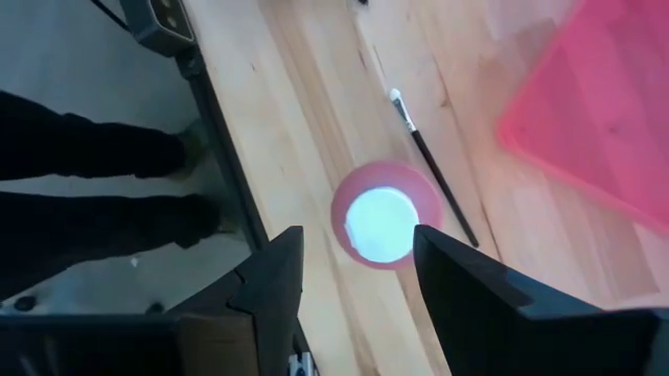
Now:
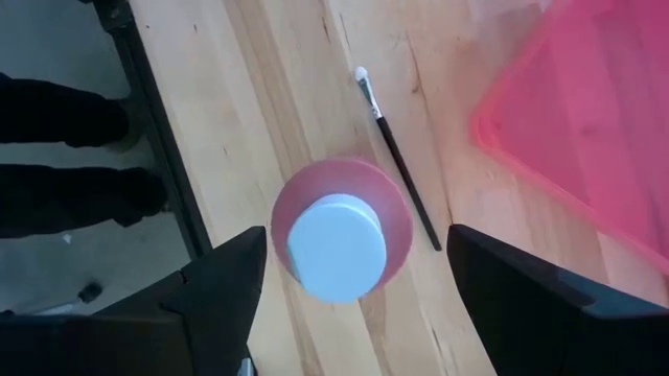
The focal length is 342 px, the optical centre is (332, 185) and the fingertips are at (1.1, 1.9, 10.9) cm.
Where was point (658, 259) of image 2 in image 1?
out of view
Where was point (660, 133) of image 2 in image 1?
out of view
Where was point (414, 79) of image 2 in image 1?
[442, 95]
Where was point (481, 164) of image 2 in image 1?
[510, 166]
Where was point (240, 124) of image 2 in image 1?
[293, 144]
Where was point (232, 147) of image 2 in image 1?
[288, 166]
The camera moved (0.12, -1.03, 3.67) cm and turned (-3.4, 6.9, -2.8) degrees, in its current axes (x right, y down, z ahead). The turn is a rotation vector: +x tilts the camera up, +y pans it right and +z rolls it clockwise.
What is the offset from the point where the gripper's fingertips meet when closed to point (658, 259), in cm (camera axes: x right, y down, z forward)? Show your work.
Same point in image 1: out of view, so can't triangulate
Depth ~ 23.5 cm
Right of the camera ~ 22.7 cm
Down from the camera ~ 5.2 cm
From the fingertips = (right, down, depth) - fingertips = (22.7, 5.2, 23.5) - (1.1, 1.9, 10.9) = (21.6, 3.3, 12.6) cm
If I closed now, would that point be between the fingertips? no
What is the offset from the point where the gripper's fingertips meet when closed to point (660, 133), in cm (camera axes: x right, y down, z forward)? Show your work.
Same point in image 1: out of view, so can't triangulate
Depth ~ 22.6 cm
Right of the camera ~ 21.9 cm
Down from the camera ~ -3.5 cm
From the fingertips = (right, down, depth) - fingertips = (21.9, -3.5, 22.6) - (1.1, 1.9, 10.9) = (20.8, -5.4, 11.7) cm
If I closed now, would that point be between the fingertips? no
